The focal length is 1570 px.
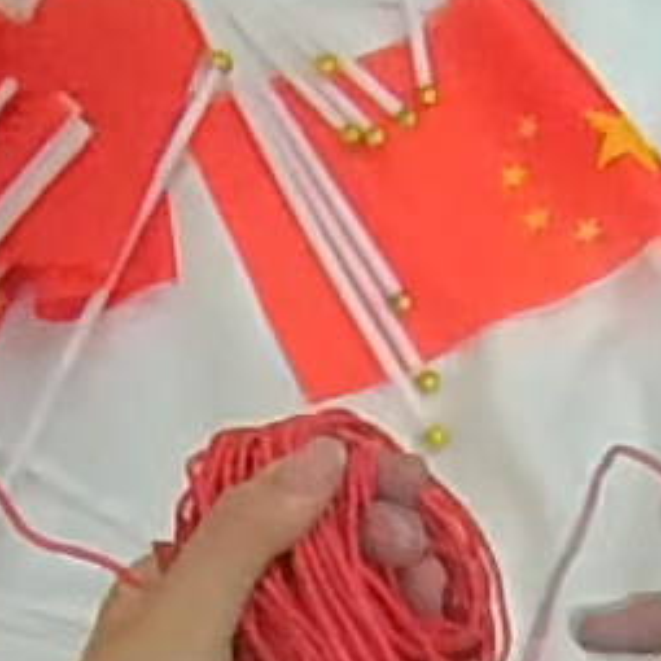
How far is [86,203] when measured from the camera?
1.933 ft

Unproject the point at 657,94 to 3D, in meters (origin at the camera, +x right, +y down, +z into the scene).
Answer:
(0.124, -0.089, 0.602)

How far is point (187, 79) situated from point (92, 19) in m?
0.053

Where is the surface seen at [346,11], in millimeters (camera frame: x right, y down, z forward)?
(6, -124, 631)

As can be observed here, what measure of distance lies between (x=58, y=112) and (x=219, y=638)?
0.309m

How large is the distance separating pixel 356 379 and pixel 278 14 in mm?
156

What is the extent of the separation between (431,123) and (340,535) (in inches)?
11.14

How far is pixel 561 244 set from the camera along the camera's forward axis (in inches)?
22.82

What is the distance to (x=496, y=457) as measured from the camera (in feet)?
1.832

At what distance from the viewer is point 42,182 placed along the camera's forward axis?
23.45 inches

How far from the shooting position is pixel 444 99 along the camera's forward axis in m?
0.607

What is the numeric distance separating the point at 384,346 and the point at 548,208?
80 mm

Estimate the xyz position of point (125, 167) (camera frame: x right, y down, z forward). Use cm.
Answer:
(-7.5, -6.0, 59.2)

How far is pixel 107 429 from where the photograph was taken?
55.4cm

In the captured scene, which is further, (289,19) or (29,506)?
(289,19)

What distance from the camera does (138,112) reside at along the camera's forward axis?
60.2cm

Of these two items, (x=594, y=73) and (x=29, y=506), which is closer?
(x=29, y=506)

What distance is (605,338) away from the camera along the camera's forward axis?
1.866 feet

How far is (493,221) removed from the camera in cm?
58.9

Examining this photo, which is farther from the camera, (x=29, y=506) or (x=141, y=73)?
(x=141, y=73)

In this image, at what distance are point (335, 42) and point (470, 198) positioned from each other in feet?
0.276
